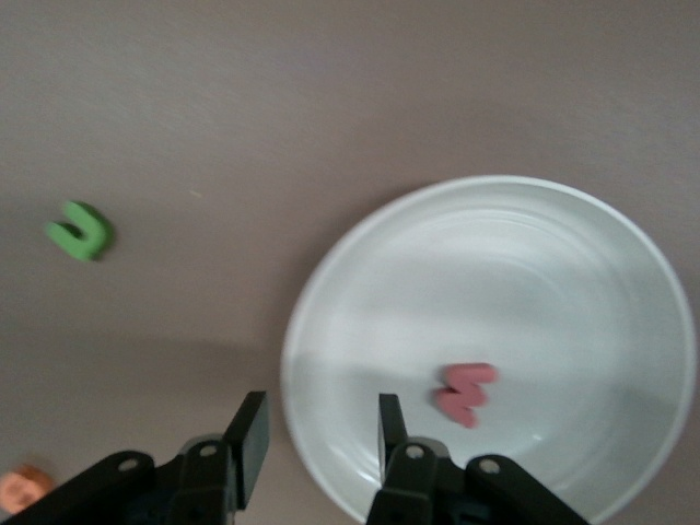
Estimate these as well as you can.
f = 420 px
> Not the pixel distance, the real one: how far is point (x=396, y=259) from point (x=281, y=271)?
6.0 cm.
> Distance of point (x=188, y=200) from the lens?
21.5 cm.
> Could you estimate how far point (x=396, y=259) is from the camera?
21.2 cm.
> Does the gap between the lens and point (x=608, y=186) exceed 30 cm? (Y/N)
N.
